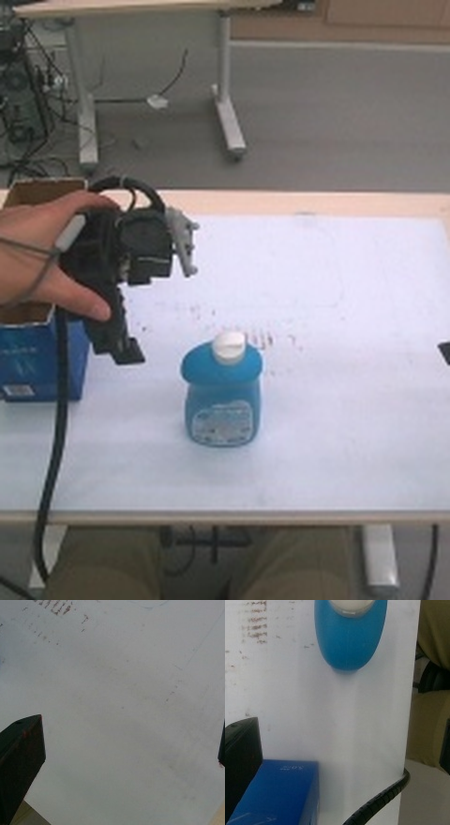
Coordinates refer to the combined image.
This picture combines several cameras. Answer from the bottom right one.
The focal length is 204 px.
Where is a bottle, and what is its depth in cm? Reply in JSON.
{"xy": [350, 636], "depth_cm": 14.0}
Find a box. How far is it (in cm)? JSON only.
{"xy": [276, 792], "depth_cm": 24.6}
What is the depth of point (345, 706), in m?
0.319
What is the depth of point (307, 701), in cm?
32.2
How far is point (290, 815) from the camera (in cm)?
20.8
